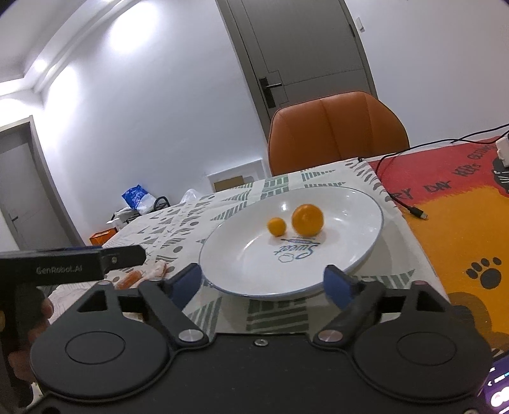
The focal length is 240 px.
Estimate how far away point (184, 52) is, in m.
1.463
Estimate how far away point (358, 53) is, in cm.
132.6
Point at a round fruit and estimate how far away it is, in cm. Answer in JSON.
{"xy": [306, 217], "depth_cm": 27.8}
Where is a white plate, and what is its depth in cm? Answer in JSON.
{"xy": [242, 259], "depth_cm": 28.7}
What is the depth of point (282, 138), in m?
0.732
